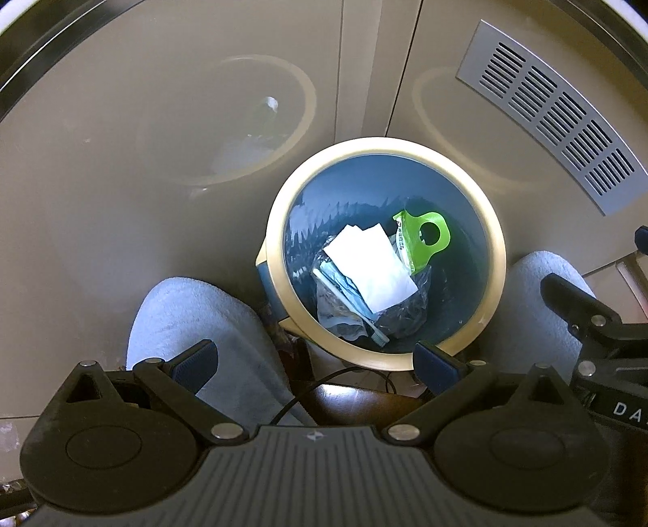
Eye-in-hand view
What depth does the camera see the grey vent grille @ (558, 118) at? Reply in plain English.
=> Roughly 20.2 cm from the viewpoint.
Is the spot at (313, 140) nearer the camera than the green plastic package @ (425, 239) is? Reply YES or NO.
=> YES.
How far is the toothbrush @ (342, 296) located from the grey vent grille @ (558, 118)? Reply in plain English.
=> Straight line: 41.9 cm.
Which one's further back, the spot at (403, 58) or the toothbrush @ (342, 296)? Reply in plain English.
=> I'd go with the toothbrush @ (342, 296).
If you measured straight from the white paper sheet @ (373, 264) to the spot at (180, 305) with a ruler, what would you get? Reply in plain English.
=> About 32.7 cm apart.
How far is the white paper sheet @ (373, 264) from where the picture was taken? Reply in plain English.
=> Maybe 50.0 cm.
